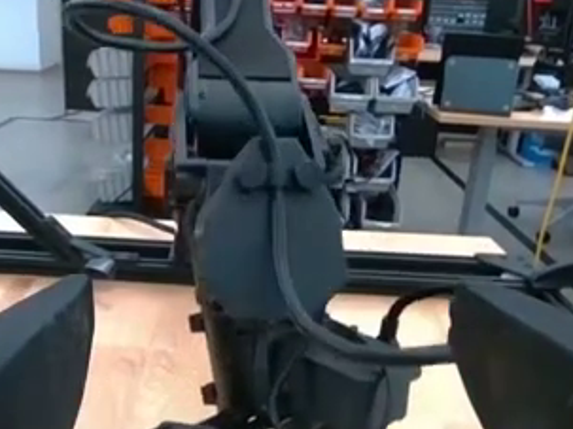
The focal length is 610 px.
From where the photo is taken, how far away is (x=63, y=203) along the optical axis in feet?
9.096

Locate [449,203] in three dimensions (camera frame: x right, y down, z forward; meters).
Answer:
(0.827, -0.061, 3.315)

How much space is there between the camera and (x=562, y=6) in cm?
399.9

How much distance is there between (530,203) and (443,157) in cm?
66.5

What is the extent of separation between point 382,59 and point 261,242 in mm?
1962

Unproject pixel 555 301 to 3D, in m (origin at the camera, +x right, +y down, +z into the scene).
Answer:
(0.263, 0.086, 0.650)

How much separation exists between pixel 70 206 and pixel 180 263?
89.11 inches

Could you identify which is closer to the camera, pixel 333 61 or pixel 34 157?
pixel 333 61

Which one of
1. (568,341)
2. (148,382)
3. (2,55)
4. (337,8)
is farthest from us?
(2,55)

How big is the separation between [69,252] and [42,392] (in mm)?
583

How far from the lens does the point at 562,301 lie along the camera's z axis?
65.2 cm

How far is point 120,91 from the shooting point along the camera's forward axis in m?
2.596

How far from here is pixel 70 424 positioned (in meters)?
0.093

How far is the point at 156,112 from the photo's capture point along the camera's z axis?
2.541m

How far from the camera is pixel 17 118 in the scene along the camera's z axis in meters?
4.117

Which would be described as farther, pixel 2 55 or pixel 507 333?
pixel 2 55

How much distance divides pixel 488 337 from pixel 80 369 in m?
0.063

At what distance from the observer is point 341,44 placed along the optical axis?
212.7 cm

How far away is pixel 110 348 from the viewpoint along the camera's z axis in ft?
1.724

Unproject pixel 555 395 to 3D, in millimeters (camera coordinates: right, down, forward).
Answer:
(34, 23, 83)

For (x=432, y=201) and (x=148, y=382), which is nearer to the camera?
(x=148, y=382)

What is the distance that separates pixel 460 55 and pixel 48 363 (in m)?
2.184

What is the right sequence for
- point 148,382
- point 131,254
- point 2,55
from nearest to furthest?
point 148,382 → point 131,254 → point 2,55
